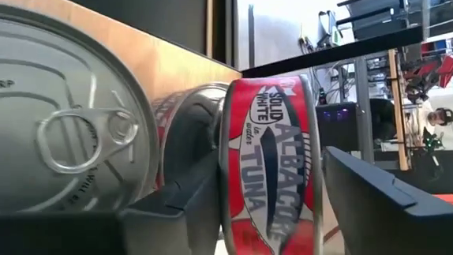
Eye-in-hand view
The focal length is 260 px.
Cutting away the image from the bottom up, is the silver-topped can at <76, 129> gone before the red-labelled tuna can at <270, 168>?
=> no
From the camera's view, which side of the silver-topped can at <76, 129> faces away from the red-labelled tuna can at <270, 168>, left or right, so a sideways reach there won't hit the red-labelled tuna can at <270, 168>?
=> left
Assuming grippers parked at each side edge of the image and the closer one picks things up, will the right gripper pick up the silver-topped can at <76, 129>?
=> no
